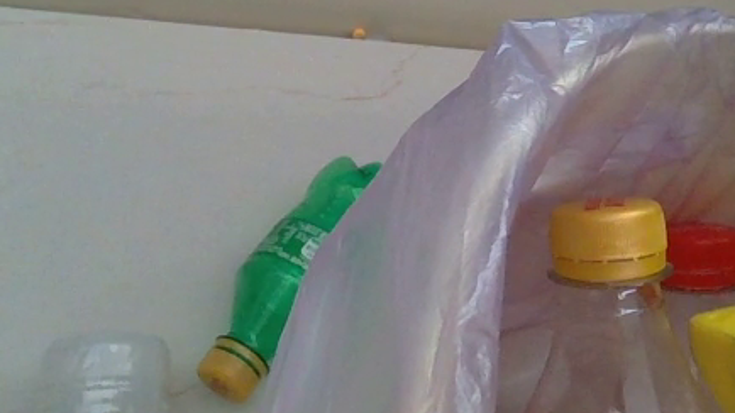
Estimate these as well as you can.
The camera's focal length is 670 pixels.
Q: Cropping away the lower part of the picture bit by bit, which of the yellow cap at (607, 241) or the green bottle at (237, 359) is the last to remain?
A: the yellow cap
Q: If the photo were mistakenly rotated 180 degrees and then flipped top-to-bottom, which side of centre would the green bottle at (237, 359) be on, right or left?
A: right
Q: For a person facing the camera, which one is on their right, the green bottle at (237, 359) or the yellow cap at (607, 241)?
A: the green bottle
Q: If you slide a sheet of paper down over the printed photo from its top edge, which of the green bottle at (237, 359) or the yellow cap at (607, 241) gets hidden first?
A: the yellow cap
Q: Suppose scene points in front of the lens get negative z values. Which object's z is the minimum of the two, the yellow cap at (607, 241) or the green bottle at (237, 359)?
A: the green bottle
Q: First claim: the yellow cap at (607, 241) is nearer the camera than the green bottle at (237, 359). Second claim: the green bottle at (237, 359) is nearer the camera than the yellow cap at (607, 241). Which is false, the first claim or the second claim?
A: the second claim
